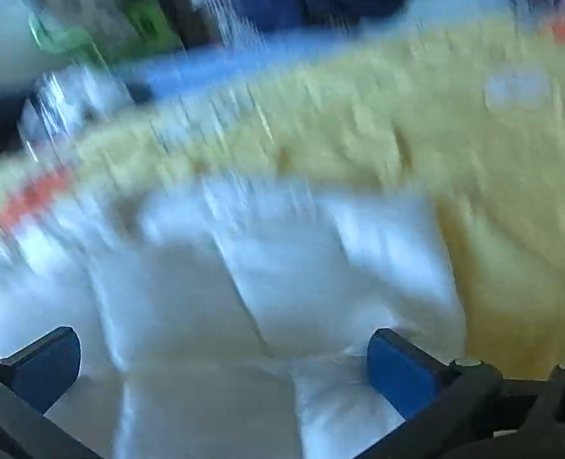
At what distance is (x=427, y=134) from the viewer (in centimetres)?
31.3

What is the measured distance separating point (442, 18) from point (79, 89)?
1057 millimetres

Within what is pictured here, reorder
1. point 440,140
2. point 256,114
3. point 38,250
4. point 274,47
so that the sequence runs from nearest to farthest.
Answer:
point 38,250
point 440,140
point 256,114
point 274,47

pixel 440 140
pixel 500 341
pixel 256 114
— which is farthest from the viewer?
pixel 256 114

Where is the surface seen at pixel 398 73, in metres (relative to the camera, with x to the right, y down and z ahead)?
(0.108, -0.141, 0.414)

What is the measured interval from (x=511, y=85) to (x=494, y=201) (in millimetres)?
157

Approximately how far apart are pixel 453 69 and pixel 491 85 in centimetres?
5.3

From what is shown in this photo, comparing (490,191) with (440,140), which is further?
(440,140)

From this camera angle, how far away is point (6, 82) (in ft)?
6.09

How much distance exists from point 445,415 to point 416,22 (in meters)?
1.41

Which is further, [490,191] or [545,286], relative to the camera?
[490,191]

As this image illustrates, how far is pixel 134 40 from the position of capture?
1.93 metres

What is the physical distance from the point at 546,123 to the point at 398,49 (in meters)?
0.22

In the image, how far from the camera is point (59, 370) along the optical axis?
11.5cm

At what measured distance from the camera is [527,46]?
0.39 meters

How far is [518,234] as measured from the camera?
0.21m

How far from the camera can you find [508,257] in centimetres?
20.3

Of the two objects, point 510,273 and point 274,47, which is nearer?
point 510,273

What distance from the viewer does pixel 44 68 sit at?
1984mm

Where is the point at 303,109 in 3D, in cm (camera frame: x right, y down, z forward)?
(1.9, -10.3, 40.7)

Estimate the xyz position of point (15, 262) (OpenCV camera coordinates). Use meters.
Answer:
(-0.144, 0.019, 0.232)

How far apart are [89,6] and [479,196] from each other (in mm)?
2030

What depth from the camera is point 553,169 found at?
244 millimetres
